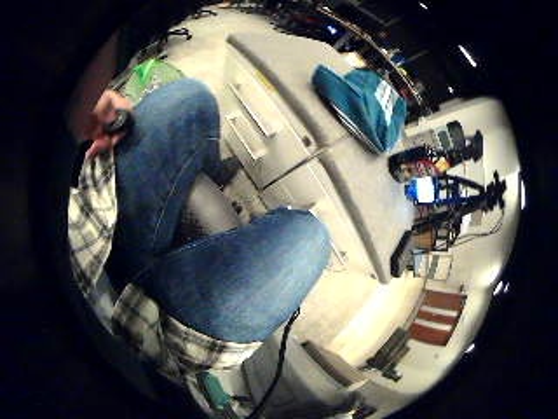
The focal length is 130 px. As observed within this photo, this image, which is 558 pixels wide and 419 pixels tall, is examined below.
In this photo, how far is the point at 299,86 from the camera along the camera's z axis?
0.18m

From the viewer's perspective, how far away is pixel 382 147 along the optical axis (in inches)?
8.23

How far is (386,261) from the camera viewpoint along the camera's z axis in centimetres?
24.2

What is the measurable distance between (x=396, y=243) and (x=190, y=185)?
1.648 feet

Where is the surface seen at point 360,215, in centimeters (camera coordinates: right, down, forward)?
(14.1, 2.5, 22.0)

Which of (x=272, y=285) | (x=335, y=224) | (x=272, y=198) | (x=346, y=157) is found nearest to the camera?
(x=272, y=285)

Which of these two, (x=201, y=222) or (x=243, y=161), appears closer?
(x=201, y=222)

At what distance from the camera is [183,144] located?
0.15 metres

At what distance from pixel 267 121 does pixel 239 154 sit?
301 millimetres

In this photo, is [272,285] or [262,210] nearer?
[272,285]

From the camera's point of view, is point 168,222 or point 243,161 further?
point 243,161

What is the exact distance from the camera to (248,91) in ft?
0.81

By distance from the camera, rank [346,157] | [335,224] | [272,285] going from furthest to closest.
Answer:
[335,224] → [346,157] → [272,285]

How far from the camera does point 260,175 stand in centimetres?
49.4

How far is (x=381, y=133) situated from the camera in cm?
20.4

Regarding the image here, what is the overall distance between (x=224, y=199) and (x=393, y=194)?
1.379 ft

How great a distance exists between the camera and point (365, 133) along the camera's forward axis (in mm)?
199

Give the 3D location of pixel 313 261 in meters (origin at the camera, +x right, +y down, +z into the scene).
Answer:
(0.046, 0.092, 0.191)

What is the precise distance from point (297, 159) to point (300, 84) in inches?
6.09

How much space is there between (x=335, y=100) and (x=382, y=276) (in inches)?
16.06

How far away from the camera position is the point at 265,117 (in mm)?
267

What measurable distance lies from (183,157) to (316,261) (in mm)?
265

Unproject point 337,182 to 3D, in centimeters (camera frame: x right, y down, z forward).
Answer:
(9.5, -3.4, 22.0)
